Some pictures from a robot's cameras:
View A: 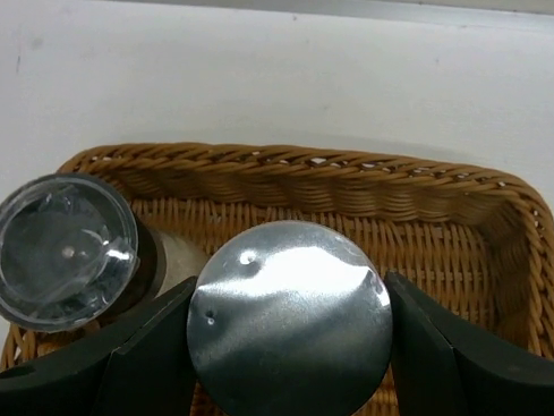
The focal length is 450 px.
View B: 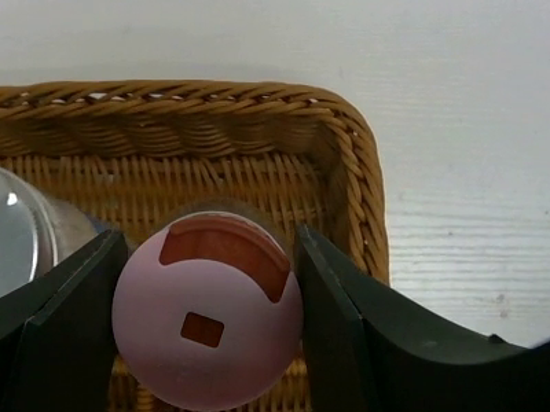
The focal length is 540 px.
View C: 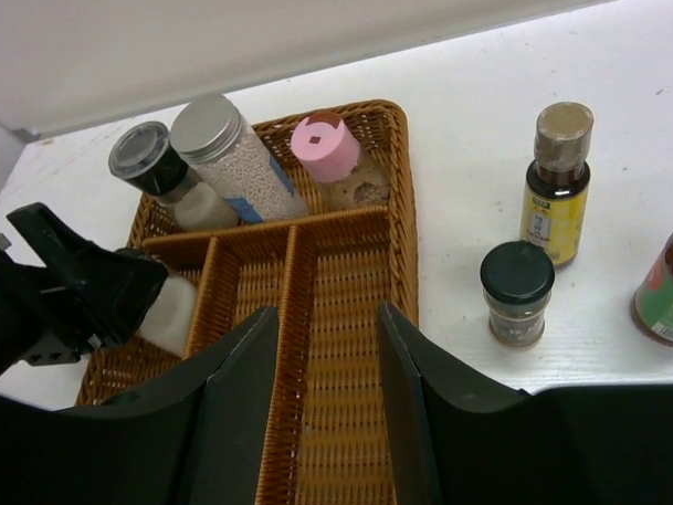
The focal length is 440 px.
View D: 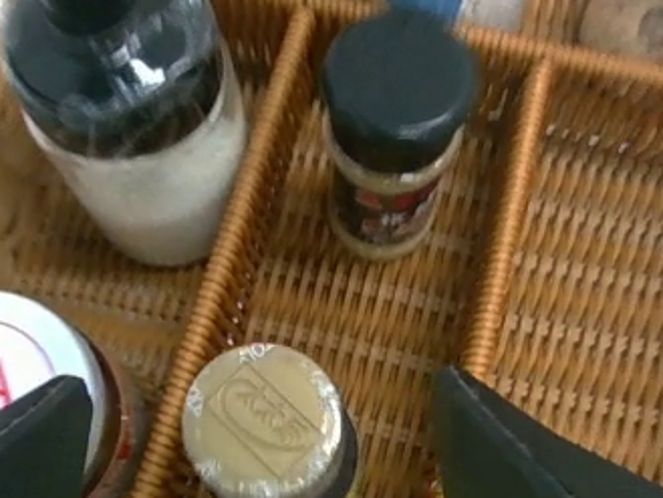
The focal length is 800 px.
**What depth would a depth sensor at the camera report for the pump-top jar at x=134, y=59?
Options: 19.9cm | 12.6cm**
19.9cm

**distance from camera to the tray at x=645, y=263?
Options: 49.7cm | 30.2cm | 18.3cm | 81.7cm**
30.2cm

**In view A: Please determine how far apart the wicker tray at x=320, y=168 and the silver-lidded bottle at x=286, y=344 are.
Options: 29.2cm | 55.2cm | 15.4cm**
15.4cm

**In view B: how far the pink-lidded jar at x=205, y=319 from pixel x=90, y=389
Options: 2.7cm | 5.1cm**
2.7cm

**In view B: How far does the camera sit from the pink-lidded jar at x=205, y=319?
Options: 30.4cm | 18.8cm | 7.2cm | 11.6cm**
11.6cm

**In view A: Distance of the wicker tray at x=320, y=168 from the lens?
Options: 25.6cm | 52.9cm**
25.6cm

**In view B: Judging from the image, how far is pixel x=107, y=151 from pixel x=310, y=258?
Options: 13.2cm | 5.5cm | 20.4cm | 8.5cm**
20.4cm

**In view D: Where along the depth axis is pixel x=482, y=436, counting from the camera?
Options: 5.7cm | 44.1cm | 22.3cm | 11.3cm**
11.3cm

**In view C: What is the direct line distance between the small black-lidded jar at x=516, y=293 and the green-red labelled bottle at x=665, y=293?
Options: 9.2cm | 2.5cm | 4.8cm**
9.2cm

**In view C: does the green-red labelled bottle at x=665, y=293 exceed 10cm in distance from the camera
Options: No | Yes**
Yes

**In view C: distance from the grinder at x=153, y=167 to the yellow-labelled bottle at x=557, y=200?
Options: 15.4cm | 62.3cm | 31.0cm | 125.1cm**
31.0cm

